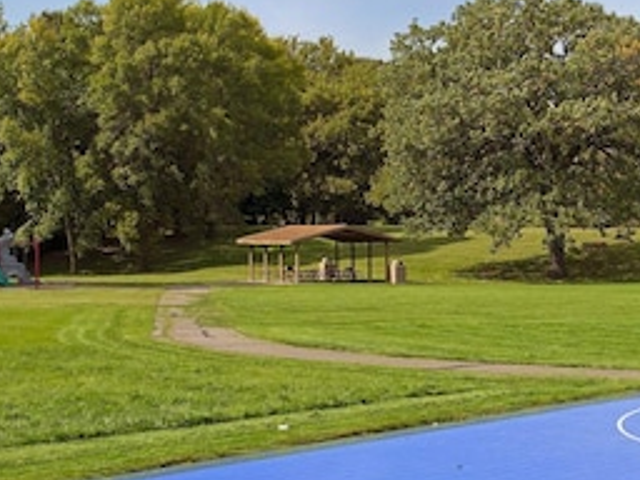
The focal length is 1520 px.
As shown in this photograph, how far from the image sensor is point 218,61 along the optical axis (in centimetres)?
7046

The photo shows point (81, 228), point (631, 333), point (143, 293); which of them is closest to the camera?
point (631, 333)

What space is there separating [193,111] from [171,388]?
5037 centimetres

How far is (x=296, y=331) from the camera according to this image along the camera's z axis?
27.6 m

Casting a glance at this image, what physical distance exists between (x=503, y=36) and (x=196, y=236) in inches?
972

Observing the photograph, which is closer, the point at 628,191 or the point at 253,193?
the point at 628,191

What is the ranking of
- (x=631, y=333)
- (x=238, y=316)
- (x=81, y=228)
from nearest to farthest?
(x=631, y=333), (x=238, y=316), (x=81, y=228)

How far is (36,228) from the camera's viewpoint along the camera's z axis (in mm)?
68815

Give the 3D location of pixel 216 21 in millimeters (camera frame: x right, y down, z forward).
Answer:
(-4863, -10341, 72959)

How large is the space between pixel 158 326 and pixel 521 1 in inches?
1353

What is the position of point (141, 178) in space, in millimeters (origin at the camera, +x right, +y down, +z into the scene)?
(-7779, -2678, 67824)

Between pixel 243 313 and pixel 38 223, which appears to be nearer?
pixel 243 313

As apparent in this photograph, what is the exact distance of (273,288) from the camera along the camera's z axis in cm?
4645

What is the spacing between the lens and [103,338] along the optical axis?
87.6 ft

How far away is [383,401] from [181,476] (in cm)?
524

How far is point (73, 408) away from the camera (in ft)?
55.4

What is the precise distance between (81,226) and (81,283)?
1159 cm

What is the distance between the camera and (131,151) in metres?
67.4

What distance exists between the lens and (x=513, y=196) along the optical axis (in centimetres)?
5643

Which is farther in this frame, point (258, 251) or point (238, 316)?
point (258, 251)

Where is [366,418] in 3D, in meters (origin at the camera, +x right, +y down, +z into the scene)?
(0.47, 1.82, 15.52)

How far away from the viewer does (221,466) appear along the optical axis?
12.9 meters

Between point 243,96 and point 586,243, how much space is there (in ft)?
57.4
